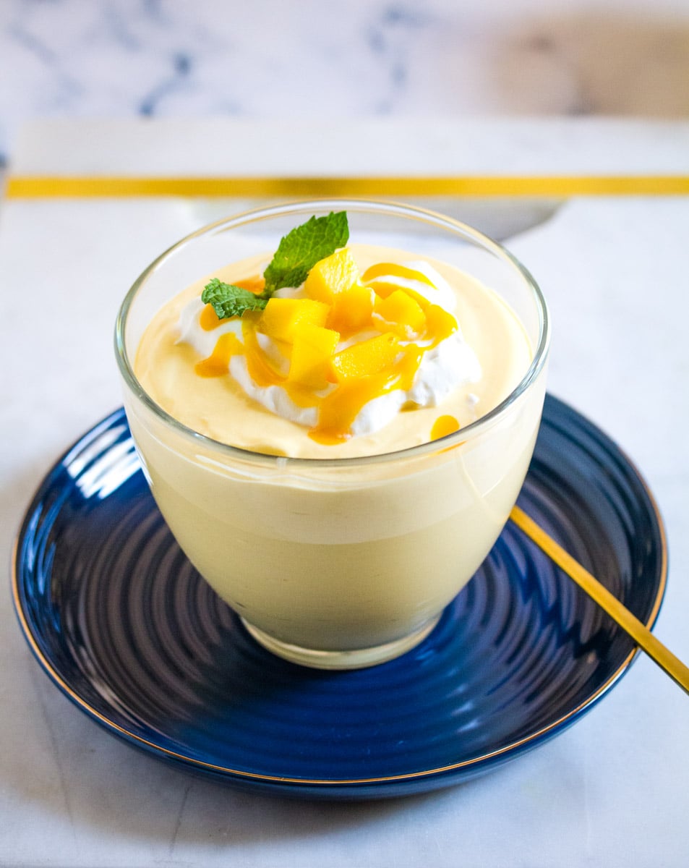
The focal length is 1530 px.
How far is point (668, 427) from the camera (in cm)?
43.4
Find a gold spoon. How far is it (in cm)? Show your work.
Position in the image: (605, 600)
Endpoints: (512, 509), (688, 681)
Apparent size = sqrt((688 - 512)^2 + (681 - 509)^2) = 246 px
True size ≈ 5.6 cm
Depth = focal length * true size / apparent size = 1530 * 5.6 / 246 = 34.8 cm
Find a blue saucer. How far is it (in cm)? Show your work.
Position in the image: (336, 719)
Endpoints: (29, 641), (653, 620)
Apparent size = sqrt((653 - 29)^2 + (641 - 620)^2) = 624 px
True size ≈ 14.4 cm
Depth = focal length * true size / apparent size = 1530 * 14.4 / 624 = 35.3 cm
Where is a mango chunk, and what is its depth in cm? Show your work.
Position in the image: (290, 317)
Endpoints: (259, 324), (328, 308)
Apparent size = sqrt((328 - 259)^2 + (324 - 308)^2) = 71 px
True size ≈ 1.5 cm
Depth = focal length * true size / apparent size = 1530 * 1.5 / 71 = 32.3 cm
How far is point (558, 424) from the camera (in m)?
0.405
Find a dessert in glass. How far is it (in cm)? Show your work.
Position in the image: (334, 415)
Endpoints: (327, 203), (345, 665)
Apparent size = sqrt((345 - 327)^2 + (665 - 203)^2) = 462 px
True size ≈ 9.8 cm
Depth = focal length * true size / apparent size = 1530 * 9.8 / 462 = 32.5 cm
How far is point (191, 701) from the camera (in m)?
0.341
